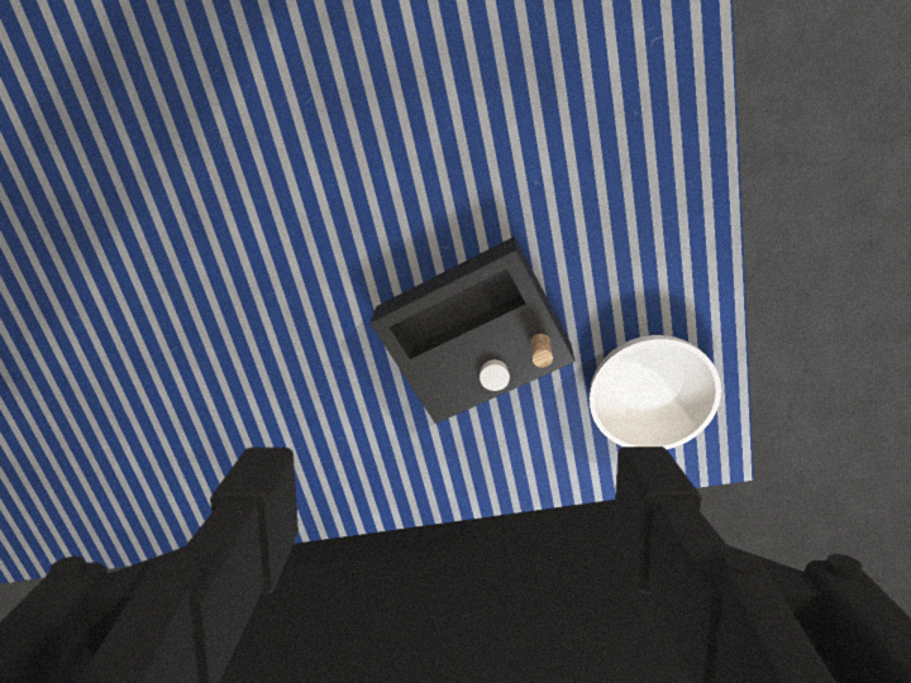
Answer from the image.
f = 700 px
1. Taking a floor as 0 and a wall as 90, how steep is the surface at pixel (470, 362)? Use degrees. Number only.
0
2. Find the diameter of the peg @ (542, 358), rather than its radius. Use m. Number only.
0.014
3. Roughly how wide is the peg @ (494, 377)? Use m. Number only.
0.022
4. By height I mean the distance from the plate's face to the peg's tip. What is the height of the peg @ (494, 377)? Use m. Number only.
0.008
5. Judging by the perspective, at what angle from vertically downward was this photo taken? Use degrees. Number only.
26
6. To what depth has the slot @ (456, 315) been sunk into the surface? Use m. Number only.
0.022
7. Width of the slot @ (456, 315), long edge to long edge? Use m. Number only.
0.030
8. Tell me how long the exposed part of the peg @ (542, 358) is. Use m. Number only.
0.026
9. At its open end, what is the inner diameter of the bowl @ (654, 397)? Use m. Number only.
0.090
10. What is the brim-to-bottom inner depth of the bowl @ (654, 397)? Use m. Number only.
0.028
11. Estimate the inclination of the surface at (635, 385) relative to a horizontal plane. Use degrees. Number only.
0
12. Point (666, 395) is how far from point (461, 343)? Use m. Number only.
0.175
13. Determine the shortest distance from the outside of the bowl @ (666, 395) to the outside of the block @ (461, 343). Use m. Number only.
0.020
